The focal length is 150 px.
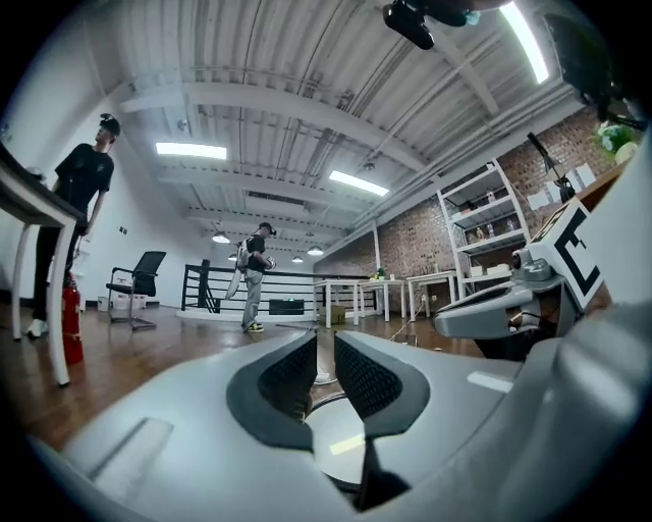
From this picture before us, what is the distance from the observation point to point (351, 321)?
2.716 m

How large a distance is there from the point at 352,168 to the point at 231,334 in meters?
3.507

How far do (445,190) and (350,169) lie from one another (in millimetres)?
1940

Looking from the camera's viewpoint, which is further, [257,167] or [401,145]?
[257,167]

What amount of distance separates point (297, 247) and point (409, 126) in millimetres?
5405

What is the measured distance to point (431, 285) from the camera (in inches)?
100.47

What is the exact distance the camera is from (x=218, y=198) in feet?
11.640

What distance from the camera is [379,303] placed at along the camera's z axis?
3.526 metres

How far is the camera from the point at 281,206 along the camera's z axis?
3.609 m

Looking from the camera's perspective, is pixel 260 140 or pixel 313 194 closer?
pixel 260 140

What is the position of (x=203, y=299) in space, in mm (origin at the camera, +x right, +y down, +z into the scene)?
(-2823, 995, 2958)

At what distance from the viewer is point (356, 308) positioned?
8.031 ft

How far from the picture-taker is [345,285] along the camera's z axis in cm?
262.4

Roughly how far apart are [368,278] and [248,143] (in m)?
3.854

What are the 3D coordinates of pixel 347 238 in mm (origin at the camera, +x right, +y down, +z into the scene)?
(824, -657, 5334)

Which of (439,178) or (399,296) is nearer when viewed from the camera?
(439,178)

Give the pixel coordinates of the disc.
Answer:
[341,449]

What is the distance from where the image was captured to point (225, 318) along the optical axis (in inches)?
93.69
